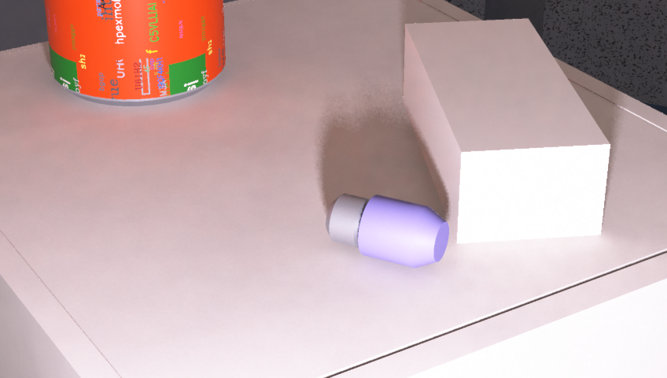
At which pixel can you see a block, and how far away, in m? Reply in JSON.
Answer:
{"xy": [503, 132], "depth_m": 0.472}

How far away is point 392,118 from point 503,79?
65 millimetres

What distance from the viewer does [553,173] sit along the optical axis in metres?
0.467

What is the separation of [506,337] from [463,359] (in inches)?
0.69

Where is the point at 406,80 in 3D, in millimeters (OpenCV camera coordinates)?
(29, -44, 564)

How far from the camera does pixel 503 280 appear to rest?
1.492ft

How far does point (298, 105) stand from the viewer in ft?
1.878

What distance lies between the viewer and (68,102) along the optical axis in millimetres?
575

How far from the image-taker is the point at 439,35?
0.547 m

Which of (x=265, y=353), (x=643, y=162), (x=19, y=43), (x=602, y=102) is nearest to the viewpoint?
(x=265, y=353)

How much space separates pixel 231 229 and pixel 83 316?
69 mm

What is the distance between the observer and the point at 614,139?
0.545 metres

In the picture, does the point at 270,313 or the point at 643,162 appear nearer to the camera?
the point at 270,313

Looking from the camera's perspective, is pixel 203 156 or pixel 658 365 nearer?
pixel 658 365

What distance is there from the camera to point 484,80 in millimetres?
510

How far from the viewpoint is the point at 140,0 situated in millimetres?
547

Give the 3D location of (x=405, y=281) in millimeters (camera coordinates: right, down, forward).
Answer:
(23, 30, 454)

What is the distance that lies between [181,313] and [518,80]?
157 mm
